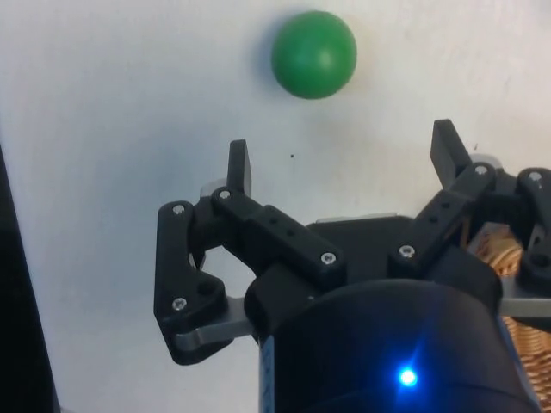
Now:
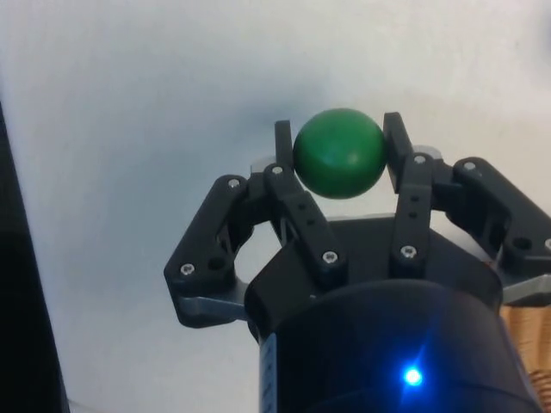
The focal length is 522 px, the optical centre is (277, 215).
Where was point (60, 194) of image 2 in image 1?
[44, 154]
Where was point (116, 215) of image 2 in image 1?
[103, 178]
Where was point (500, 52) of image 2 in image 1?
out of view
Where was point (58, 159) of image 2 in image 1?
[41, 116]
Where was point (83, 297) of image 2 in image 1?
[70, 270]
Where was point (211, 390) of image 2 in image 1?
[205, 372]
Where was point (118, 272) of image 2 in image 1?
[106, 242]
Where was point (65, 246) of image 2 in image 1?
[50, 213]
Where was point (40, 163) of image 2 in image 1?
[22, 121]
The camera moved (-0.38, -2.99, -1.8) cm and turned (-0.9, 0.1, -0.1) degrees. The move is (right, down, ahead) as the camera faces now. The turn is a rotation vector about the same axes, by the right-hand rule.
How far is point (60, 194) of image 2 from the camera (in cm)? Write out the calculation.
In image 1: (44, 154)
Lens distortion: small
With the camera's turn undone = (44, 154) rotated by (0.9, -0.1, 0.1) degrees = (43, 145)
Disparity in y = 145 - 194 = -49 px
Pixels from centre = 145 - 215 = -70 px
Depth = (focal length × move down - pixels from centre × move ahead) / disparity = (522 × (-2.99) - (-70) × (-1.8)) / (-49) = (-1560.78 - 126) / (-49) = -1686.78 / (-49) = 34.4 cm
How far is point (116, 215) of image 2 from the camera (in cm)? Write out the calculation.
In image 1: (103, 178)
Lens distortion: small
With the camera's turn undone = (103, 178) rotated by (0.9, -0.1, 0.1) degrees = (102, 169)
Disparity in y = 169 - 215 = -46 px
Pixels from centre = 169 - 215 = -46 px
Depth = (focal length × move down - pixels from centre × move ahead) / disparity = (522 × (-2.99) - (-46) × (-1.8)) / (-46) = (-1560.78 - 82.8) / (-46) = -1643.58 / (-46) = 35.7 cm
